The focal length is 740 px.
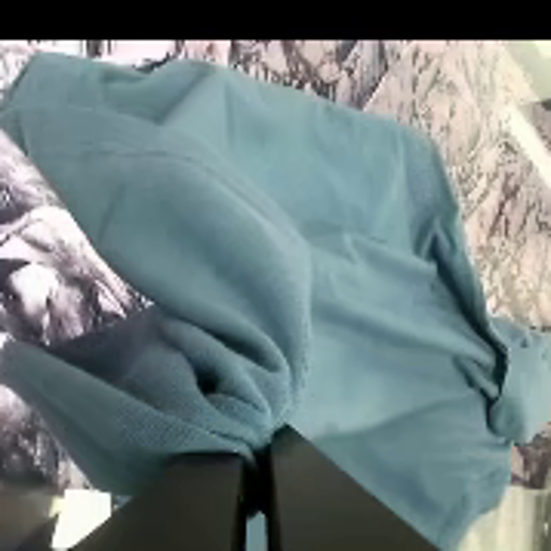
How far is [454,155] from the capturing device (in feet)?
2.00

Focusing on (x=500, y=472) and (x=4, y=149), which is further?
(x=500, y=472)

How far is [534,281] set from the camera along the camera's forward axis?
727mm

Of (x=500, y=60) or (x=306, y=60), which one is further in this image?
(x=500, y=60)

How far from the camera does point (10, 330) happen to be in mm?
319

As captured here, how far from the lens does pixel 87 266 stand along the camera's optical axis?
1.146 ft

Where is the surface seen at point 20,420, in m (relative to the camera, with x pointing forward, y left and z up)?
(0.322, 0.113, -0.064)

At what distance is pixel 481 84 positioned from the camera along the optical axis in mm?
646

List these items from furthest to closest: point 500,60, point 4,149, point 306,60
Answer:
point 500,60, point 306,60, point 4,149

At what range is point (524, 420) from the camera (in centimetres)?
64.4

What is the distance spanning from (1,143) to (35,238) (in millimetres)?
43

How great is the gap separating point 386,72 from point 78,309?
1.000 feet

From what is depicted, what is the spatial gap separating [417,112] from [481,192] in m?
0.12

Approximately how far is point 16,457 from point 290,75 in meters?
0.28

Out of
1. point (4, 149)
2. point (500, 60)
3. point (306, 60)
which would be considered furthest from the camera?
point (500, 60)

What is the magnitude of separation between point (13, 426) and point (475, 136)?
18.32 inches

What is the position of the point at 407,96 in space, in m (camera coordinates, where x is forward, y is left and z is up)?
(0.560, -0.098, 0.132)

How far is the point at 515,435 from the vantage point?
25.37 inches

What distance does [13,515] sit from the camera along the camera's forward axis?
317 mm

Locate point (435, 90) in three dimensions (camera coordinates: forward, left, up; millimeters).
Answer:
(589, -124, 144)

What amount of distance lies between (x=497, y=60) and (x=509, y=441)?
33.5cm

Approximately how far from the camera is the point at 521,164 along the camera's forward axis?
0.71 m

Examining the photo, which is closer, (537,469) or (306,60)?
(306,60)
